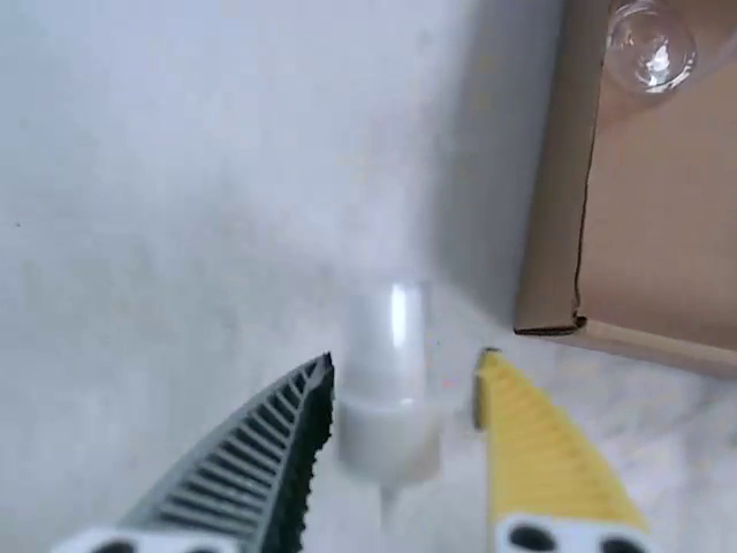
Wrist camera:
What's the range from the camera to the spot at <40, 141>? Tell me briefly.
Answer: Maybe 7.2 inches.
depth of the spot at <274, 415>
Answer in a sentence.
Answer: The spot at <274, 415> sits about 4.0 inches away.
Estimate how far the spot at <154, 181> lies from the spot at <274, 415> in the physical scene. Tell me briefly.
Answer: roughly 4.5 inches
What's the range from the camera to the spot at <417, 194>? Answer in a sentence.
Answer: I'd say 7.2 inches.
